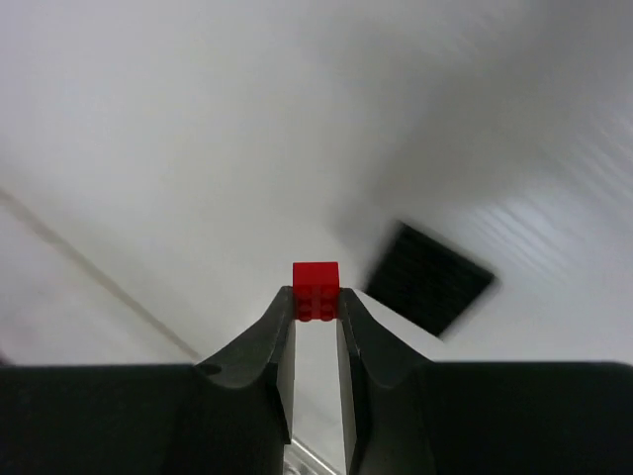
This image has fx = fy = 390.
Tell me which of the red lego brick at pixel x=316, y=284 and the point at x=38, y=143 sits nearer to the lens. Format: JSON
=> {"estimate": "red lego brick at pixel x=316, y=284"}
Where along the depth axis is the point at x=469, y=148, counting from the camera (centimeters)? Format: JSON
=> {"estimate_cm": 13.6}
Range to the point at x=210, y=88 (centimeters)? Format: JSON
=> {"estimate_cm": 17.3}
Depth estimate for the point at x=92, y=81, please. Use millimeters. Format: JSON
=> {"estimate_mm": 207}
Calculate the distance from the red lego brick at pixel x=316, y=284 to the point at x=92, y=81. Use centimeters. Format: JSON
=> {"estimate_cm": 17.6}
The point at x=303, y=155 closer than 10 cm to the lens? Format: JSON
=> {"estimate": false}
